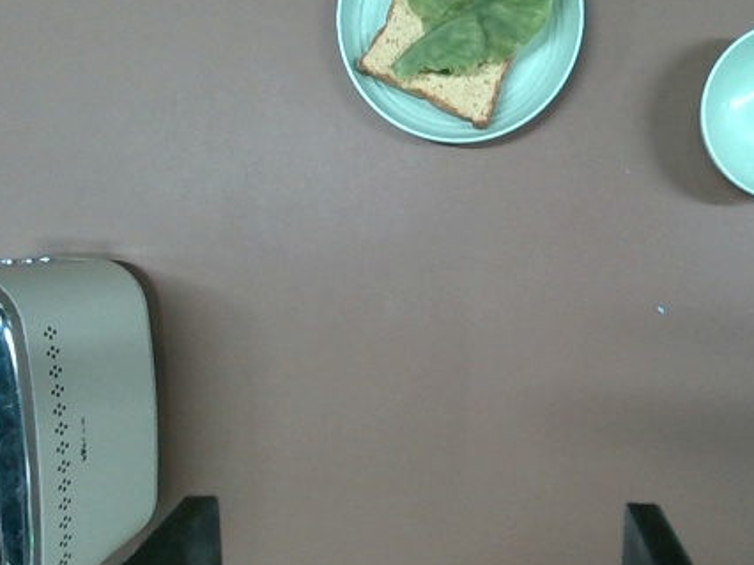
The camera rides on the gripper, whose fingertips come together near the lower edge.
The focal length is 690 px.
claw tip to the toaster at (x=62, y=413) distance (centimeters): 40.3
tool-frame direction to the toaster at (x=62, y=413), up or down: down
